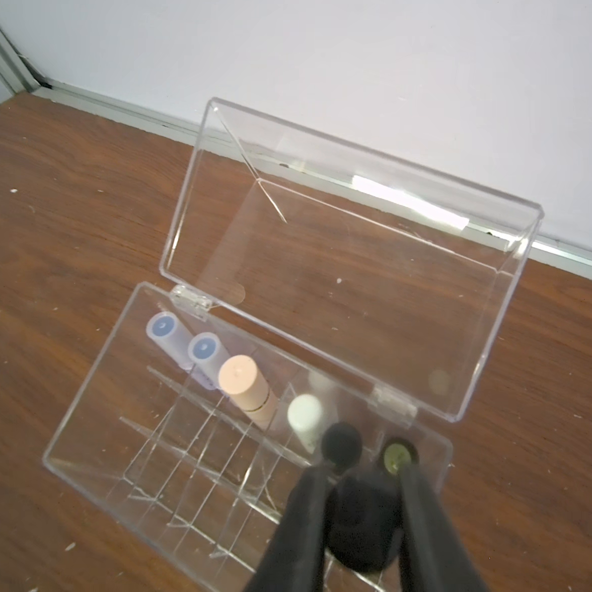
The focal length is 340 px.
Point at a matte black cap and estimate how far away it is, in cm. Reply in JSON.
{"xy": [342, 440], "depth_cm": 17.0}
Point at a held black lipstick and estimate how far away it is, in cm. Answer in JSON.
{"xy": [364, 522], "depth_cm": 8.7}
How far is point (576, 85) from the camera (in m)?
0.235
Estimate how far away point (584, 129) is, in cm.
25.2
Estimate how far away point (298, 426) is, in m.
0.183
